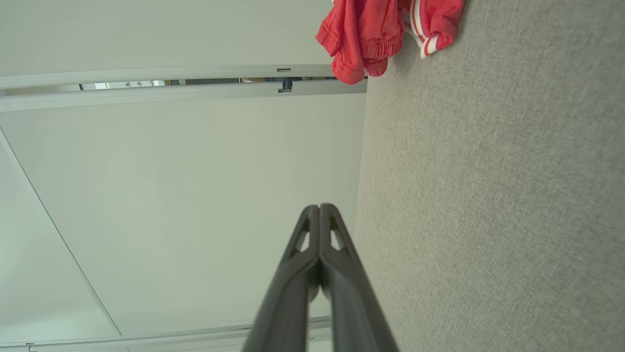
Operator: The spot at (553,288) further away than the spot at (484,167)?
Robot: no
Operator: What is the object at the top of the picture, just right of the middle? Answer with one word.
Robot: Garment
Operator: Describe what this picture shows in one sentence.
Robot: A robot gripper's closed fingers reach over a grey textured surface next to pale panels, with a red piece of clothing with white trim lying on the surface.
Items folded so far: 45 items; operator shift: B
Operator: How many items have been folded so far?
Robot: So far, 45 items have been folded.
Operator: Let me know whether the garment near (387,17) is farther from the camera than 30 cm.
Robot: no
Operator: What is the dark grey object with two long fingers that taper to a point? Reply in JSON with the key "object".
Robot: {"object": "gripper"}
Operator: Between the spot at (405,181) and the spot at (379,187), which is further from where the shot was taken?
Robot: the spot at (379,187)
